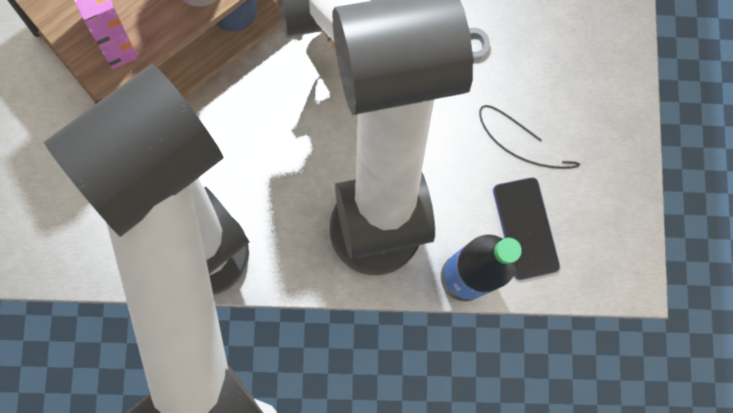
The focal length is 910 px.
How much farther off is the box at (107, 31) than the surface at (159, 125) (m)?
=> 0.40 m
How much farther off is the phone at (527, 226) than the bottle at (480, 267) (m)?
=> 0.23 m
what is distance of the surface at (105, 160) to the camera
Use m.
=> 0.72 m
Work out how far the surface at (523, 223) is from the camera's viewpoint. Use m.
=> 1.44 m
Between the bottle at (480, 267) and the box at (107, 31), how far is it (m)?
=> 0.56 m
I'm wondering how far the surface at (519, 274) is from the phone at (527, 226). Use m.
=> 0.08 m
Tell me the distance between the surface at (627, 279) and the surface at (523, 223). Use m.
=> 0.19 m
